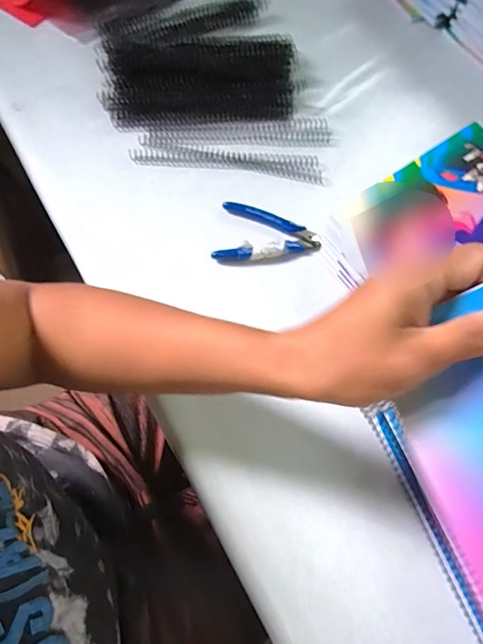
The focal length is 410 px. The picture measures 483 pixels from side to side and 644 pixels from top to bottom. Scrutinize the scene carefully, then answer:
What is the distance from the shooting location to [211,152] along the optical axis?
486mm

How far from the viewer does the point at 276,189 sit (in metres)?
0.477

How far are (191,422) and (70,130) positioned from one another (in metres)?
0.381

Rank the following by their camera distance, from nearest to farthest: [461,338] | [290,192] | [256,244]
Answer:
[461,338] < [256,244] < [290,192]

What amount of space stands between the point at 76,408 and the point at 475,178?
1.605 ft

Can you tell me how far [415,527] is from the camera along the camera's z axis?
32.9 cm

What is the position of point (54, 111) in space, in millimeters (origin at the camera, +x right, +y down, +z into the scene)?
(-222, -248, 501)

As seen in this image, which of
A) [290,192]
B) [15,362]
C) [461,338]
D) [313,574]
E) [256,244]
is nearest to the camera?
[461,338]

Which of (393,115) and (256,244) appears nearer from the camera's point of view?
(256,244)

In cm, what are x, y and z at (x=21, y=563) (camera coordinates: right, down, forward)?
(-12.4, 13.6, 22.4)

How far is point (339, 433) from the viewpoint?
359 mm

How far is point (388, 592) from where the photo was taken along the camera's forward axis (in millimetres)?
316

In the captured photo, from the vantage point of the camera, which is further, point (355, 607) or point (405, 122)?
point (405, 122)

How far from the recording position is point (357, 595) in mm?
315

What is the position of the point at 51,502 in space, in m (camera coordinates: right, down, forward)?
(-0.136, 0.129, 0.286)

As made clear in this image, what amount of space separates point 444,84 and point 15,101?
53.8 cm

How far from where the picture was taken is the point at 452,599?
0.311m

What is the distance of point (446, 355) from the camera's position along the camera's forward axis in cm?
19.3

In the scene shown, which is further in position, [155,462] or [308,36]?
[308,36]

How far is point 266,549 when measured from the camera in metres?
0.328

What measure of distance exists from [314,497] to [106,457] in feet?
0.749

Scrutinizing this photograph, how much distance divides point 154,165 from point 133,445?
1.072ft

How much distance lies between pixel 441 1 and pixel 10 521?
2.458 feet
